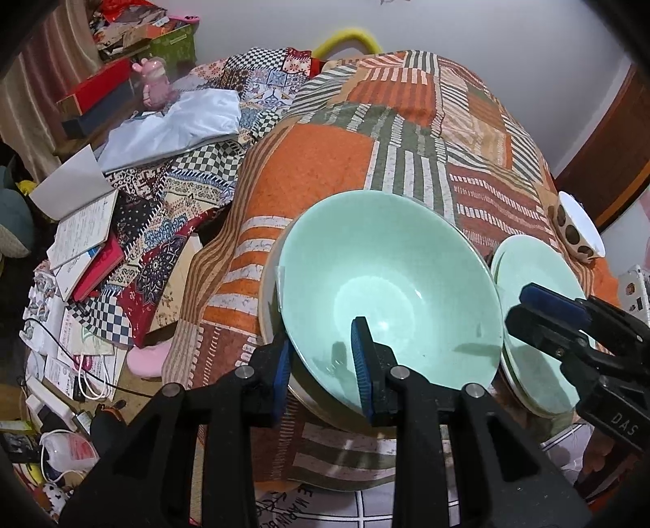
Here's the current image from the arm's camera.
<question>Need depth of the surface at x=450, y=339 from the camera. Use centimeters. Number only.</question>
<answer>14.5</answer>
<question>What's the camera depth reading for the surface at x=199, y=296, in centimeters? Number only.</question>
<answer>21.6</answer>
<question>Measure how far the surface at x=140, y=341 and the surface at x=271, y=77 are from each other. Use centimeters. Number only.</question>
<answer>89.4</answer>
<question>Which sits in front relative to the camera, the surface at x=189, y=321 or the surface at x=271, y=77?</question>
<answer>surface at x=189, y=321</answer>
<question>Depth reading at the surface at x=447, y=366, in centimeters? Number only.</question>
<answer>13.3</answer>
<question>From where this photo was taken, how far away is the surface at x=473, y=128, in centimeters? Number only.</question>
<answer>40.2</answer>
<question>Give me the depth of the surface at x=140, y=341. Use centimeters. Number only.</question>
<answer>28.0</answer>
